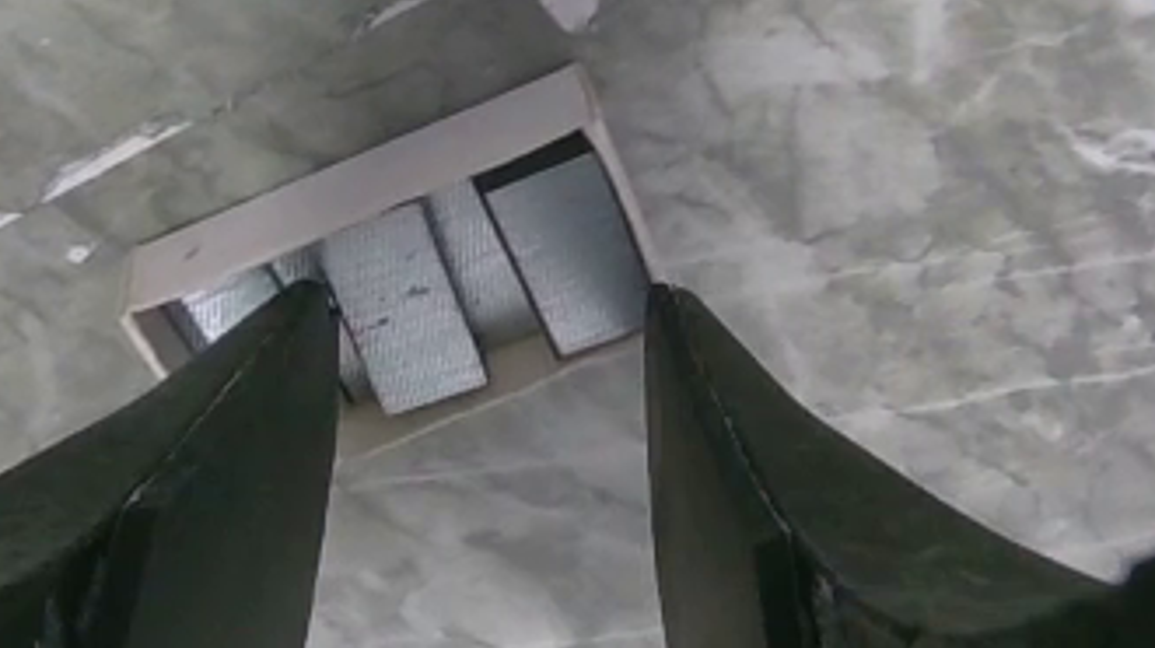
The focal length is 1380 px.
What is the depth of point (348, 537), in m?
0.180
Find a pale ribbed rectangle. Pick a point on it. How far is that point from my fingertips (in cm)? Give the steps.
Where the fingertips would meet: pixel (483, 314), depth ≈ 14.9 cm
Pale ribbed rectangle: pixel (386, 271), depth ≈ 14.7 cm
Forward = object depth - fingertip depth = 14.7 - 14.9 = -0.2 cm
Right of the fingertips ≈ -1.0 cm
Down from the fingertips ≈ -0.5 cm
Straight-line distance = sqrt(forward^2 + right^2 + down^2) = sqrt((-0.2)^2 + (-1.0)^2 + (-0.5)^2) = 1.1 cm
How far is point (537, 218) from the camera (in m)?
0.148
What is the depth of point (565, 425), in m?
0.176
